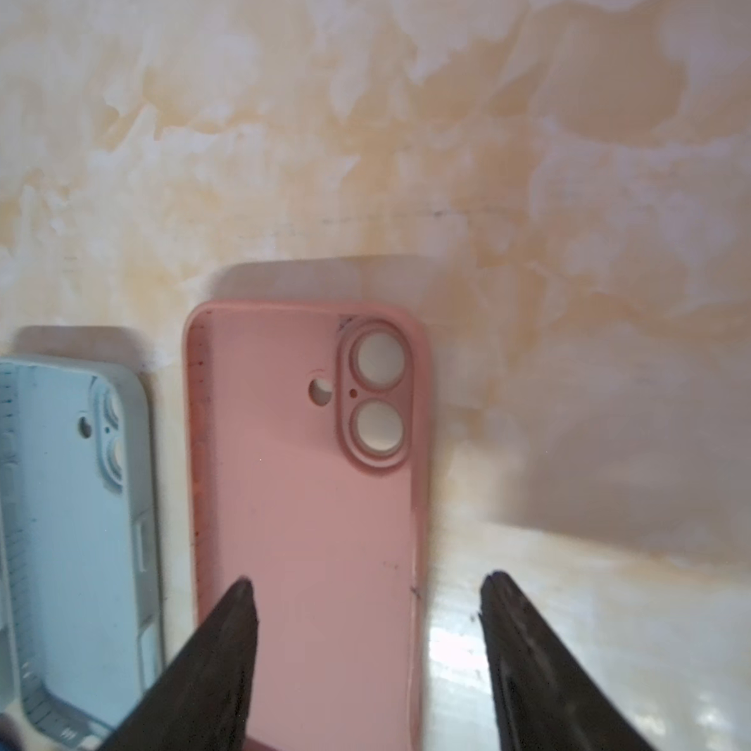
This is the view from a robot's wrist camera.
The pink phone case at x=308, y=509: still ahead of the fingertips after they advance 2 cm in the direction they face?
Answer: yes
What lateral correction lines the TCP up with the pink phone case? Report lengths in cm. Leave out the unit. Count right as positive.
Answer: -1.7
